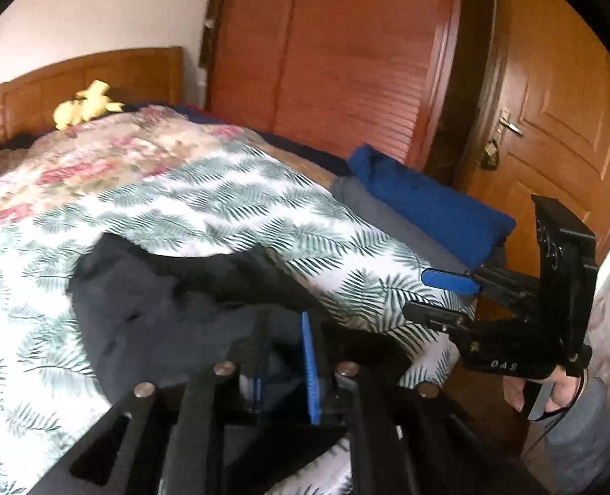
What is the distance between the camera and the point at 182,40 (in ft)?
4.405

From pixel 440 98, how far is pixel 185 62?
1846 millimetres

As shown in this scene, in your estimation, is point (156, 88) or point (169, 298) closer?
point (169, 298)

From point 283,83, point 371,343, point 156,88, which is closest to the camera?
point 371,343

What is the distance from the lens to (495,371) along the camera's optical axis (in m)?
0.131

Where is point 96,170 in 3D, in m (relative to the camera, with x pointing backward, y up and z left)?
(-0.665, 0.273, 0.716)

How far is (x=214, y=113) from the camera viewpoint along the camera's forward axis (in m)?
1.454

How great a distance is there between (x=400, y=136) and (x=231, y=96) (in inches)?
40.73

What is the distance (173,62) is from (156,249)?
70.05 inches

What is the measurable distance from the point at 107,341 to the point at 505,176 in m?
1.352

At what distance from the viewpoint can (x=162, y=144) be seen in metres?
0.874

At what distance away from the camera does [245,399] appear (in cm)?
6.3

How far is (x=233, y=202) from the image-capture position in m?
0.573

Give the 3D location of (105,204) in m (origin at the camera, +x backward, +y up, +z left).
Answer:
(-0.503, 0.110, 0.488)

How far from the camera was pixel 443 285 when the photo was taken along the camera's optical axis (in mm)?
234

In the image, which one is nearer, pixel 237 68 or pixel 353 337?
pixel 353 337

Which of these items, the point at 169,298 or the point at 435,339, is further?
the point at 435,339

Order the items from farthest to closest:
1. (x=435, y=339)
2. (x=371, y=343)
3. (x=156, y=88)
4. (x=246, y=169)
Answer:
(x=156, y=88) → (x=246, y=169) → (x=435, y=339) → (x=371, y=343)

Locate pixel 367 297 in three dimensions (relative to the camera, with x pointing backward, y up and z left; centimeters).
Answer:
(-39.7, -7.7, -9.8)

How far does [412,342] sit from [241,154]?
0.674 metres

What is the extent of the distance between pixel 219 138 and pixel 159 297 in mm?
817

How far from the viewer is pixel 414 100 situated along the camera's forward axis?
25.26 inches

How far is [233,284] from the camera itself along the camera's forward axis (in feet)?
1.115
